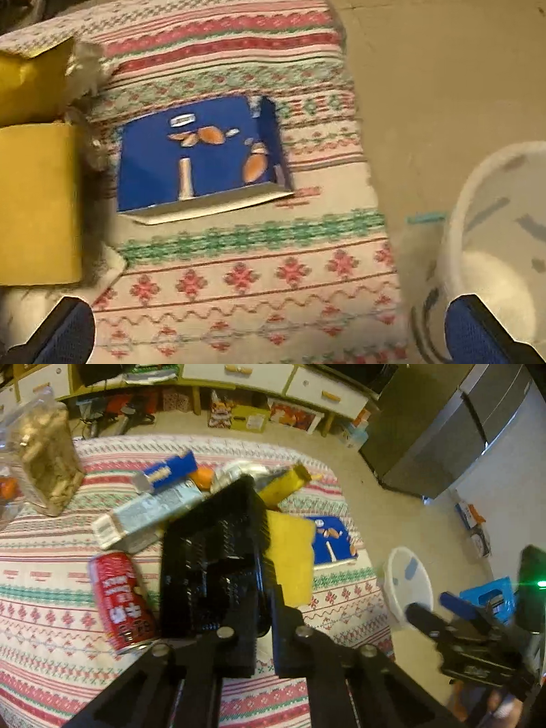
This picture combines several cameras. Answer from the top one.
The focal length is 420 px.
(1) Give an estimate of the overall length of the flat blue packet at pixel (202,165).
Solution: Approximately 4.0 inches
